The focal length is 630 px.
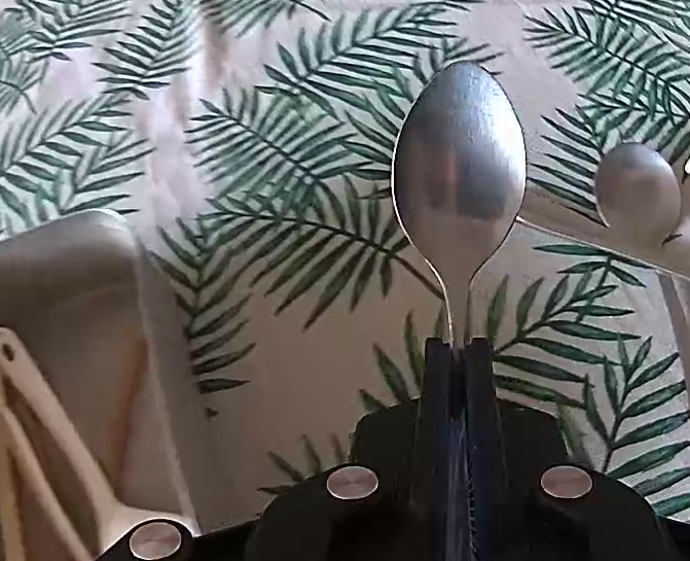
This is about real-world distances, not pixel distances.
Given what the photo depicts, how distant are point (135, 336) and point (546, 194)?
0.203 metres

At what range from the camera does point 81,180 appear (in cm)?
33.3

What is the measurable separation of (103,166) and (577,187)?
0.256 metres

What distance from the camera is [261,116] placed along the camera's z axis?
33.9 centimetres

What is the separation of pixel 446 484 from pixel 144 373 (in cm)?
21.1

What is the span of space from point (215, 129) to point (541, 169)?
6.96 inches

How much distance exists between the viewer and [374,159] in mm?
314

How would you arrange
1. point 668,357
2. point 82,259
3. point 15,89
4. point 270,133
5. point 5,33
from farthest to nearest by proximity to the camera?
point 5,33 → point 15,89 → point 270,133 → point 82,259 → point 668,357

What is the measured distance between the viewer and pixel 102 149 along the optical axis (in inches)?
13.66

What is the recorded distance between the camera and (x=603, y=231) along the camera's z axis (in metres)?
0.271

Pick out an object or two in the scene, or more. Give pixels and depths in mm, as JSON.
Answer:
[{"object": "grey tray", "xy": [47, 283], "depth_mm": 272}, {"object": "metal spoon", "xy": [459, 180], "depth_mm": 147}]

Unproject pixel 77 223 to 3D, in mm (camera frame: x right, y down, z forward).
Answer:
(-114, -21, 252)

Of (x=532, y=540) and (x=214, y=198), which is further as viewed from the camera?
(x=214, y=198)

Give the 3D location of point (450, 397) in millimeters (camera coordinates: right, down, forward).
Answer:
(17, 20, 104)

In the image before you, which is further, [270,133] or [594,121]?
[270,133]

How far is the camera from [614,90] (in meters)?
0.317

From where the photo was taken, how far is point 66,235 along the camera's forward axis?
0.835 ft

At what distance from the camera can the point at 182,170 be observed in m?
0.329
